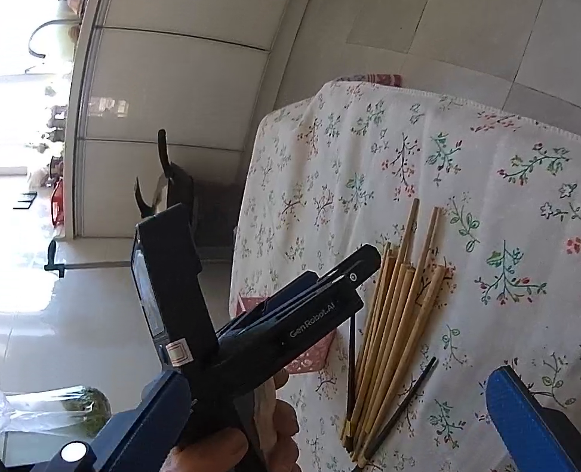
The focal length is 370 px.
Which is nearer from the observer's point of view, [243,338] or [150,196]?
[243,338]

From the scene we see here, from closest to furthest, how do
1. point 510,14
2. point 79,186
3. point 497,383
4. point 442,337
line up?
point 497,383 → point 442,337 → point 510,14 → point 79,186

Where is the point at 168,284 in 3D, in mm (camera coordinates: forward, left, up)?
(174, 60, -23)

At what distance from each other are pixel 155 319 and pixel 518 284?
0.725 ft

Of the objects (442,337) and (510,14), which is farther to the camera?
(510,14)

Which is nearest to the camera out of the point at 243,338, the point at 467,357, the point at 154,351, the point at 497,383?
the point at 497,383

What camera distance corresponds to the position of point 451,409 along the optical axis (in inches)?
9.65

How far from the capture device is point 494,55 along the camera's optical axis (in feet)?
1.638

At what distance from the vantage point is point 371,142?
0.367m

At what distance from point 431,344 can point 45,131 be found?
2.019 meters

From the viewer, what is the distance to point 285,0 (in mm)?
1152

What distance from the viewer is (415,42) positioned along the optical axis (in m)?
0.680

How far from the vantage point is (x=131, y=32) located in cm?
103.0

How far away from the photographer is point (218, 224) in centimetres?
122.5

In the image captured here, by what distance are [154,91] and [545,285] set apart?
1.299 metres

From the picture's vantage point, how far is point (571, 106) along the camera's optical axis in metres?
0.378

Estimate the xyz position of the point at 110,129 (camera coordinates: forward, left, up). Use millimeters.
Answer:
(1182, 655, 391)

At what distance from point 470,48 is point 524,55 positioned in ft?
0.404

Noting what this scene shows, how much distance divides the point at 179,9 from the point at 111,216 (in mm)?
809

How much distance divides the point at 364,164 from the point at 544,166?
8.11 inches

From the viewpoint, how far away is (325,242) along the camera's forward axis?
44.6 centimetres

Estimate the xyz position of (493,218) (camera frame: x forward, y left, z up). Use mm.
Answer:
(228, -140, 15)

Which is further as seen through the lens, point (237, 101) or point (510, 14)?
point (237, 101)
